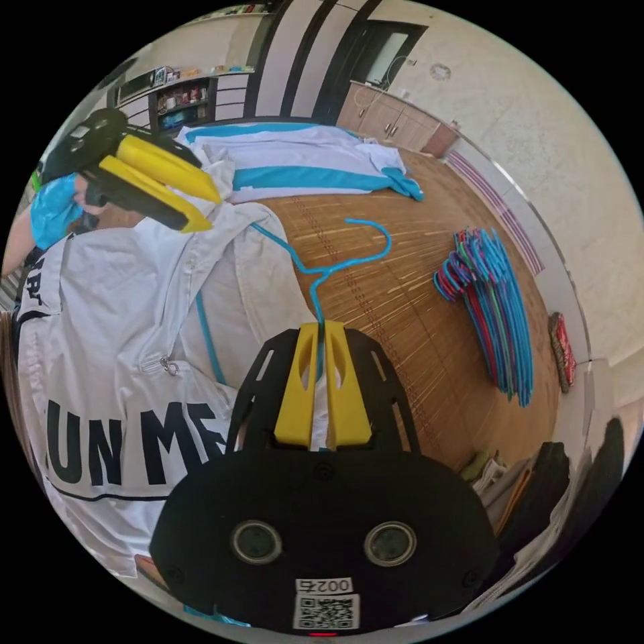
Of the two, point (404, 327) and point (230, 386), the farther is point (404, 327).
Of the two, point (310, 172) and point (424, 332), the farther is point (310, 172).
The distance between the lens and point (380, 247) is 16.7in.
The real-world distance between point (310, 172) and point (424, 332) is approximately 21.5in.
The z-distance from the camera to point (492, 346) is 15.4in.
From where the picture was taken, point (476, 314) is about 17.2in away.
